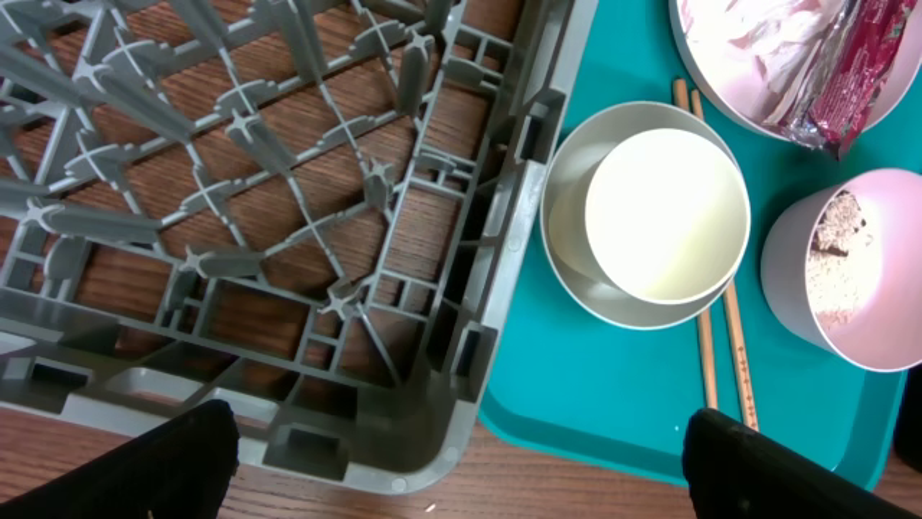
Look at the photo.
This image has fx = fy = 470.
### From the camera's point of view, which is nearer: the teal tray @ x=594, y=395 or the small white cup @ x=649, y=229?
The small white cup sits closer.

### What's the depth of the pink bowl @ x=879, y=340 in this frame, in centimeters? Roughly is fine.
The camera is 30 cm from the pink bowl @ x=879, y=340.

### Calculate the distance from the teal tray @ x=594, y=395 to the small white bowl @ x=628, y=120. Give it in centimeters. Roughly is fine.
My estimate is 16 cm.

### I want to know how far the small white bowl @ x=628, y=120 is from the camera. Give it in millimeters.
Close to 244 mm.

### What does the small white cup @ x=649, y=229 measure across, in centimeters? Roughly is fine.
I'd put it at 8 cm.

